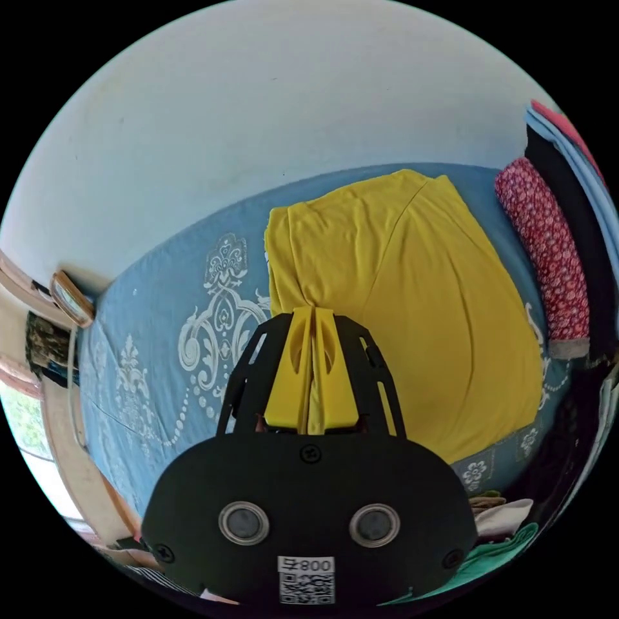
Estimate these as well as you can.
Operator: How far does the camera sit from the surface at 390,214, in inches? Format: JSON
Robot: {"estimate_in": 9.2}
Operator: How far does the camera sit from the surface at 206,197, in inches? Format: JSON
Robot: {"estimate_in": 14.1}
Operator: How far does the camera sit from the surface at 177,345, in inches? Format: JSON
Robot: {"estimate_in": 12.1}
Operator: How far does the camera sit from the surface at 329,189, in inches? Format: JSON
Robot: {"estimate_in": 12.9}
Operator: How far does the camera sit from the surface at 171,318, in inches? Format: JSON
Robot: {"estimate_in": 13.0}
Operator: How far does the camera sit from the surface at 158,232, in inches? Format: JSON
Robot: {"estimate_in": 15.8}
